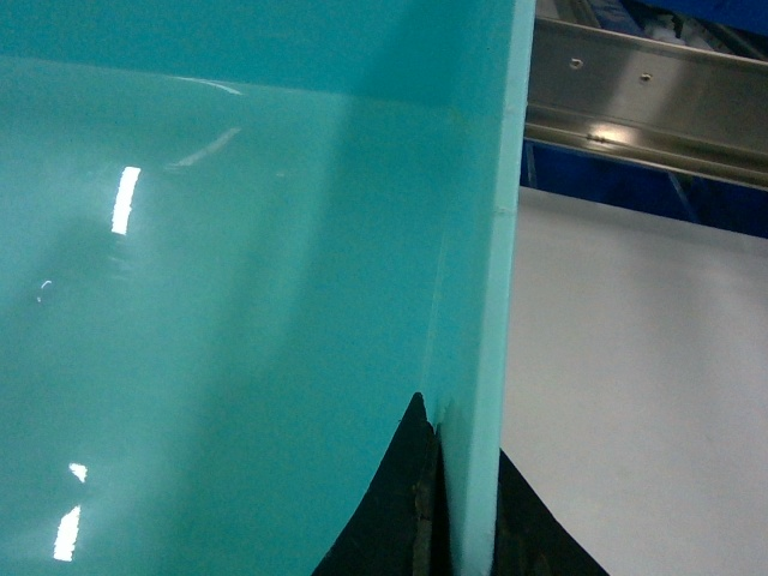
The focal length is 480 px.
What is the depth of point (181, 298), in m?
0.17
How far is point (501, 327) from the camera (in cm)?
7.4
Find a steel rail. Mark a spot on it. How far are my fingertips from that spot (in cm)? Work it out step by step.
Where the fingertips would meet: at (435, 406), depth ≈ 10.1 cm
Steel rail: at (648, 101), depth ≈ 41.3 cm
Forward = object depth - fingertip depth = 41.3 - 10.1 = 31.2 cm
Right of the fingertips ≈ 21.2 cm
Down from the fingertips ≈ -19.3 cm
Straight-line distance = √(forward² + right² + down²) = √(31.2² + 21.2² + (-19.3)²) = 42.4 cm
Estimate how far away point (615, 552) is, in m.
0.33
